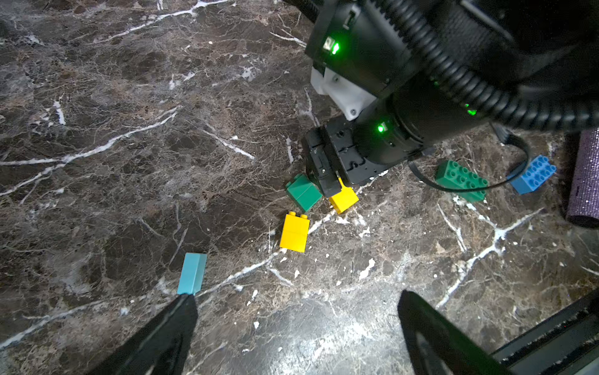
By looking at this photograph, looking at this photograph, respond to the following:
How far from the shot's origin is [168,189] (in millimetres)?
277

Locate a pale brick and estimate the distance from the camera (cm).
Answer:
(192, 272), 22.3 cm

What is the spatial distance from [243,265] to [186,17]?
0.401m

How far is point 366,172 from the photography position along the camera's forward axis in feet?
0.674

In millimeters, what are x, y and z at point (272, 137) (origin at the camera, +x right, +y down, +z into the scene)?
(-32, -63, 317)

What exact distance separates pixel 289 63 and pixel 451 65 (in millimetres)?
311

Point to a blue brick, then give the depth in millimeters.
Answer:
[533,174], 328 millimeters

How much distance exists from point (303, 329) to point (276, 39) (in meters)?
0.423

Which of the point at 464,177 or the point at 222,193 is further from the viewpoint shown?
the point at 464,177

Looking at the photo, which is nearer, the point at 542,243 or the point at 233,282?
the point at 233,282

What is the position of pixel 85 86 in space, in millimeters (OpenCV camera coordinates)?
(-305, -131, 307)

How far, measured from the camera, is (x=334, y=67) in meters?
0.124

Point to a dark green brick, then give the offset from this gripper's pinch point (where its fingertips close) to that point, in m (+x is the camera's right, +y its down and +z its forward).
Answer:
(460, 177), offset (0.245, -0.057, 0.213)

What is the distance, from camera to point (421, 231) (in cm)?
30.1

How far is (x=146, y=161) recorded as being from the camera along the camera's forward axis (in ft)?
0.934

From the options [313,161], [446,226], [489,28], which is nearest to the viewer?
[489,28]

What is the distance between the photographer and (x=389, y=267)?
0.921ft

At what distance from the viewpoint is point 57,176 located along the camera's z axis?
26.6 centimetres

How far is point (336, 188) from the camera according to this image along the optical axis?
0.740 feet

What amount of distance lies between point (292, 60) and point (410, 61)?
0.296 m
